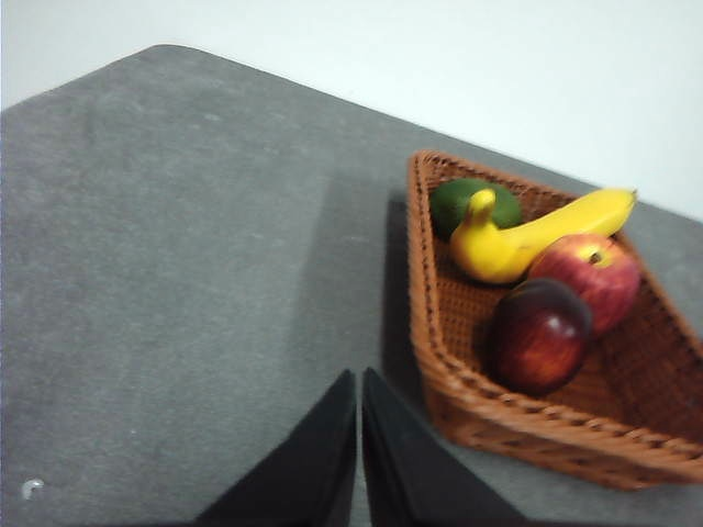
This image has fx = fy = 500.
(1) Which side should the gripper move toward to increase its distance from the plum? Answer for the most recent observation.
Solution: Left.
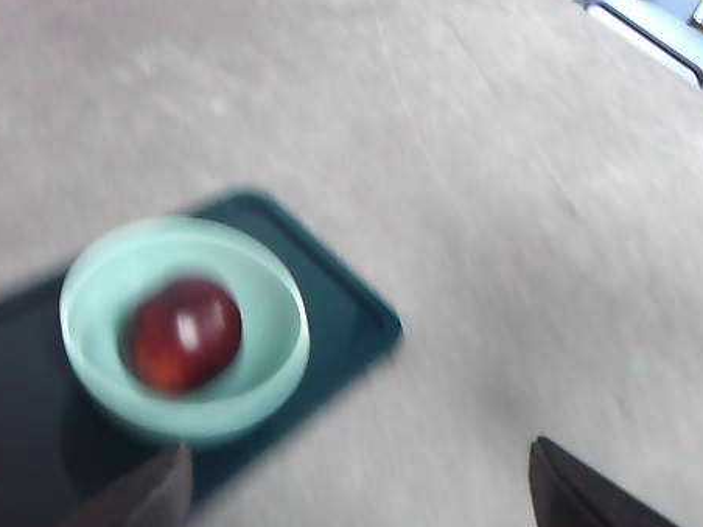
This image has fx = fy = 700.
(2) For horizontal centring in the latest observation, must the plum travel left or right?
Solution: Right.
